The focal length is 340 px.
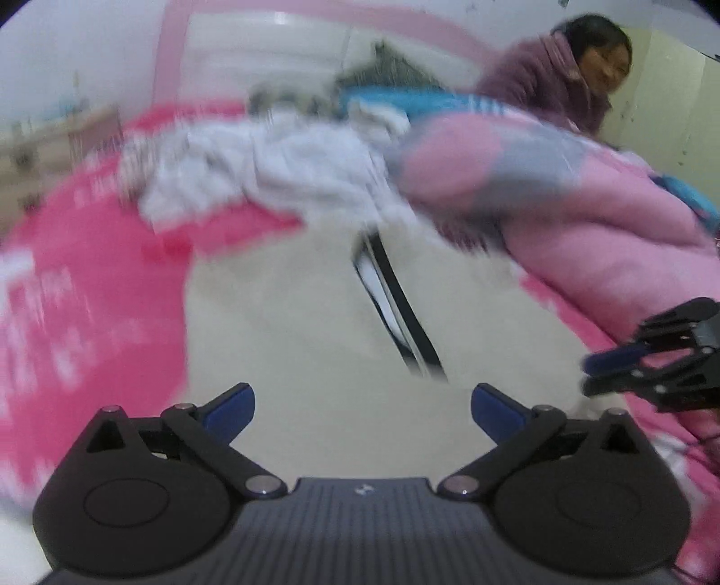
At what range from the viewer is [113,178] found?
530 mm

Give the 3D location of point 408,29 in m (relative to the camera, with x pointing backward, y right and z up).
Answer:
(-1.060, 0.194, 1.208)

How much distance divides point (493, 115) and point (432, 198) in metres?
0.210

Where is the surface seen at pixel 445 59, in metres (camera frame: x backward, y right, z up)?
(-1.164, 0.367, 1.119)

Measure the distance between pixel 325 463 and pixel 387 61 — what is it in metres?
1.403

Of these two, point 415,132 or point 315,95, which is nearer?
point 415,132

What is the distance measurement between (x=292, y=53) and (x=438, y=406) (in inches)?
55.55

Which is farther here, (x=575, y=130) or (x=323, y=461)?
(x=575, y=130)

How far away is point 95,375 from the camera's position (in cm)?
22.9

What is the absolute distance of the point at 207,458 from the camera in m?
0.066

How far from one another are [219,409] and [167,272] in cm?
33.1

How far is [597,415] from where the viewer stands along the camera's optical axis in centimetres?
28.0

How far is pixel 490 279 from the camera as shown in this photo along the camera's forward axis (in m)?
0.489

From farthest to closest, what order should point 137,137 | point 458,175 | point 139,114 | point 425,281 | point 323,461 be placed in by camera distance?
point 139,114 > point 137,137 > point 458,175 > point 425,281 > point 323,461

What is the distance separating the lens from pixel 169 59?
92.7 cm

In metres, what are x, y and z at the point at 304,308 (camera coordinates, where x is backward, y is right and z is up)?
(-0.343, -0.060, 0.002)

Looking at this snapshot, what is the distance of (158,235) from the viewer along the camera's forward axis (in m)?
0.412

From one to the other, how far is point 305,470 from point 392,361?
138mm

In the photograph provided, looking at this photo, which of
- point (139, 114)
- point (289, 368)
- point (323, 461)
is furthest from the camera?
point (139, 114)

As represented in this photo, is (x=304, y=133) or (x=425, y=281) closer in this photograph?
(x=425, y=281)

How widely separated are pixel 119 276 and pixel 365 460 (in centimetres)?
35.0

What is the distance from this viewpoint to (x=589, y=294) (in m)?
0.455

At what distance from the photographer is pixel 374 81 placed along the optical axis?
108.8 cm
